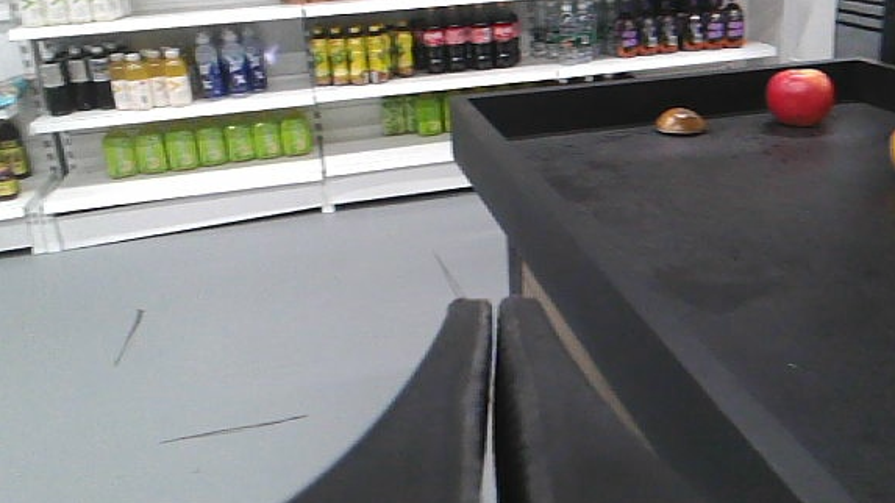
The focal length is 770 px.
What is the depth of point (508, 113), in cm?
117.7
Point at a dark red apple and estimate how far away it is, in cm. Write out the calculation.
Location: (800, 92)
Endpoints: (800, 69), (800, 125)
Size in the image = 125 - 69 = 56 px
Actual size: about 8.5 cm
Distance from the camera = focal length * actual size / size in the image = 770 * 8.5 / 56 = 116.9 cm
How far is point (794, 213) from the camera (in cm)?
87.6
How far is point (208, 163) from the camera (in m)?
2.798
